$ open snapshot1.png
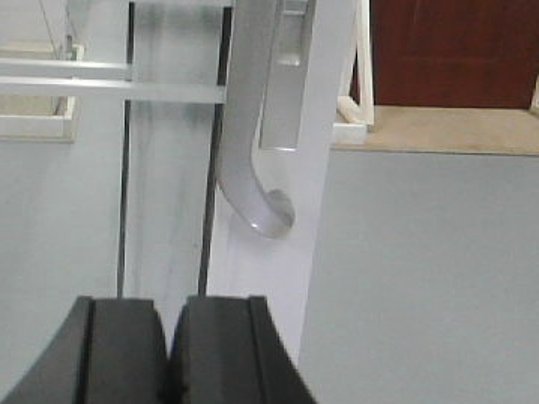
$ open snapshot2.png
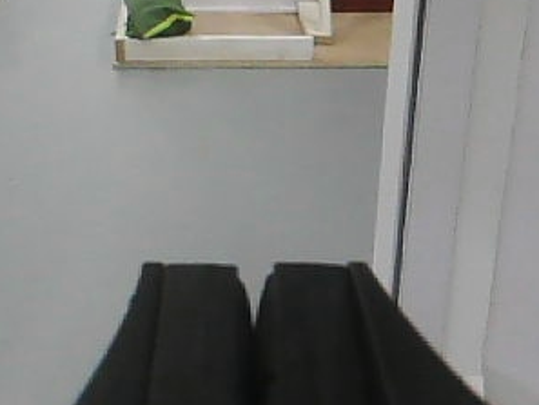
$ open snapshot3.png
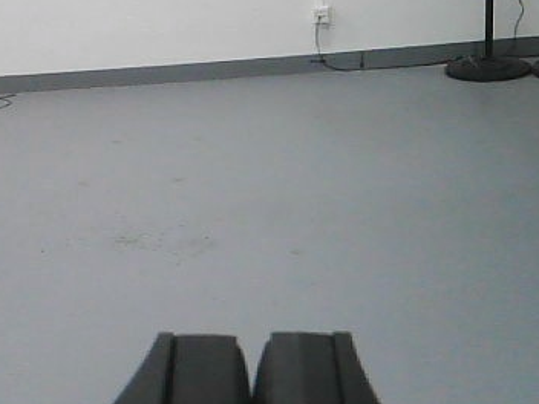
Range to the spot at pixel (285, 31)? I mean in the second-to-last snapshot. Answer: The camera is 2.99 m from the spot at pixel (285, 31).
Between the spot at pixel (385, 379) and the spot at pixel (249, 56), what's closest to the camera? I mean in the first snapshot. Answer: The spot at pixel (249, 56) is in front.
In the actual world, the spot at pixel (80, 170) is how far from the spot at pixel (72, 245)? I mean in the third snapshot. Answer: My estimate is 0.65 m.
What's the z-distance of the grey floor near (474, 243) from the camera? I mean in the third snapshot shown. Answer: I'd say 2.07 m.
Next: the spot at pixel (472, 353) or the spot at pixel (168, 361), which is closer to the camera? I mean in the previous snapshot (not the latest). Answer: Closer: the spot at pixel (168, 361)
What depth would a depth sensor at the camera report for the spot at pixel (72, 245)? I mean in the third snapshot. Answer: Estimated at 2.23 m.
